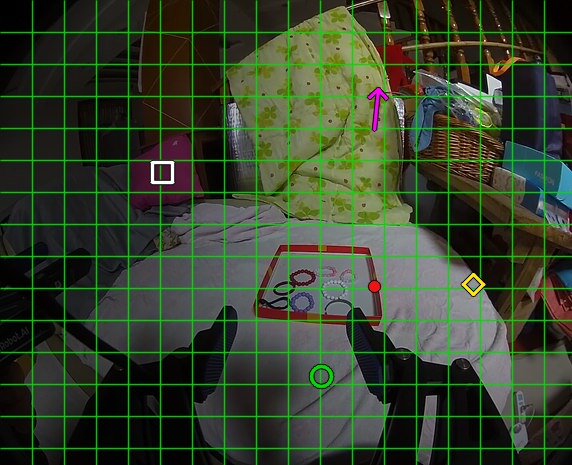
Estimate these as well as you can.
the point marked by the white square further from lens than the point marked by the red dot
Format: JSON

{"result": true}

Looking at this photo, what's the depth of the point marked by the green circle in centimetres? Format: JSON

{"result_cm": 33}

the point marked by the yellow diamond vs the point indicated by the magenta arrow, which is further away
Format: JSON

{"result": "point indicated by the magenta arrow"}

